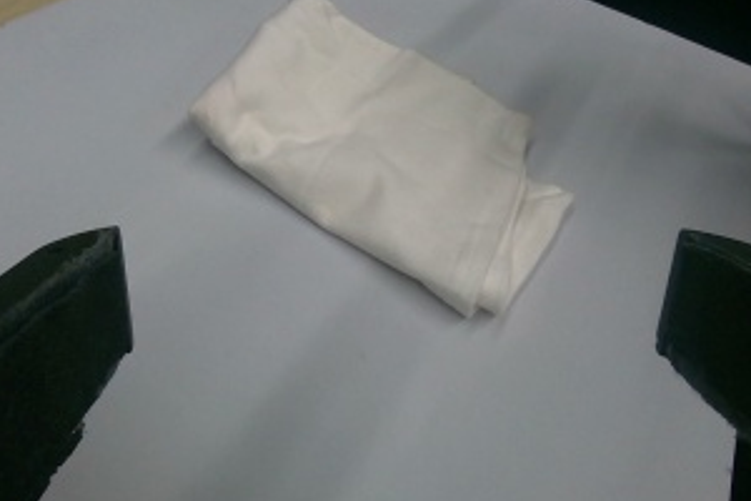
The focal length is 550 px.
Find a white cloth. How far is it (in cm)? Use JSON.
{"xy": [369, 136], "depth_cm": 33.0}
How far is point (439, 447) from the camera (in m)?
0.239
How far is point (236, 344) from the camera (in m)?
0.254
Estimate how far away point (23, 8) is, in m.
0.426
